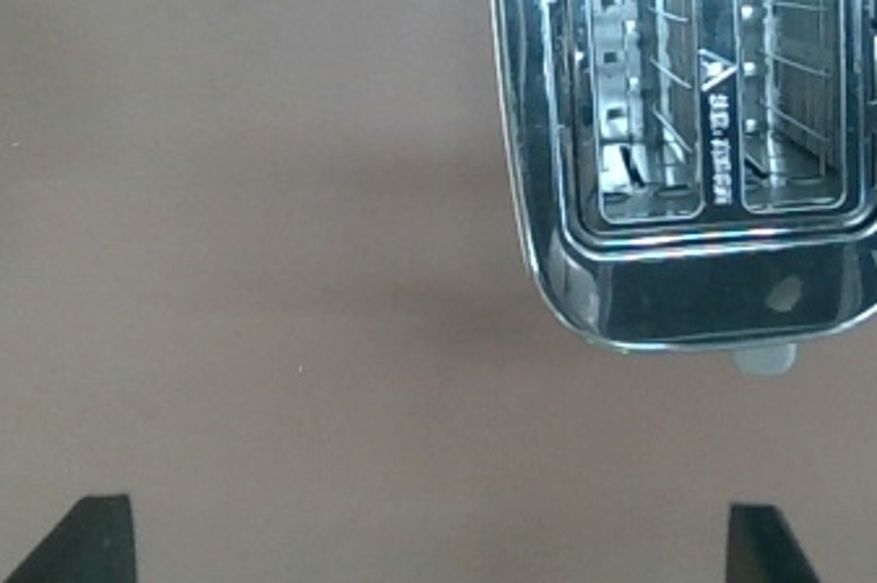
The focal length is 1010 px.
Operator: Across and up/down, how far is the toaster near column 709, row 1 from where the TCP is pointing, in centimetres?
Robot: 8.8 centimeters right, 9.4 centimeters up
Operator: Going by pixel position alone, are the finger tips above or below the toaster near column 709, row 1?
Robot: Below
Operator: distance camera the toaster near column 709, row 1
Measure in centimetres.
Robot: Around 37.2 centimeters
